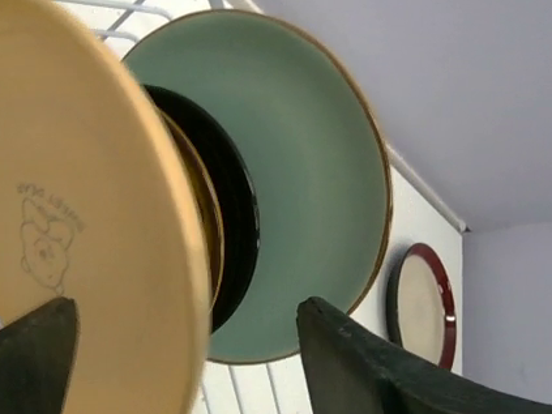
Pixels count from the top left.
1. What's the depth of the black plate at [227, 209] in this frame? Measure in centimeters. Leave out the unit.
25.5
2. How far would my fingertips travel in a straight line to get to the mint-green plate at [307, 191]? Measure in centimeters. Leave out the unit.
13.0
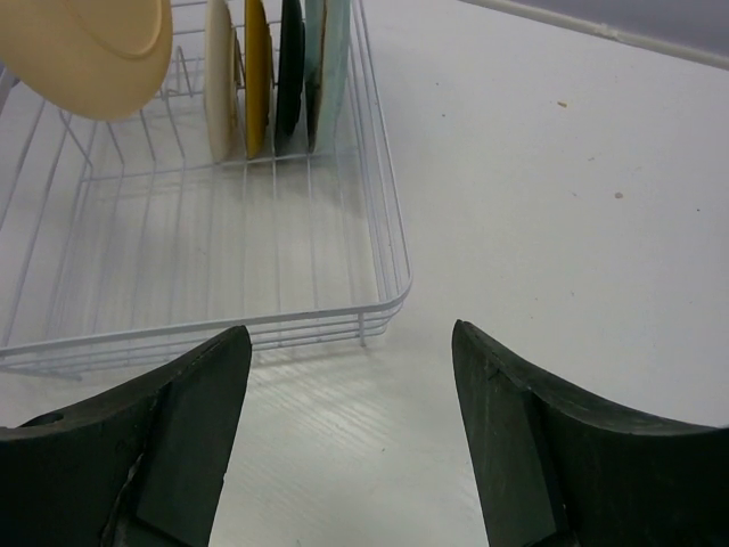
3. What's the depth of the dish rack at [382, 228] in this frame? Measure in centimeters. Leave out the unit.
41.4
4. How far would my fingertips travel in a straight line to get to the cream plate at [218, 80]? Measure in centimeters. Leave out the unit.
28.5
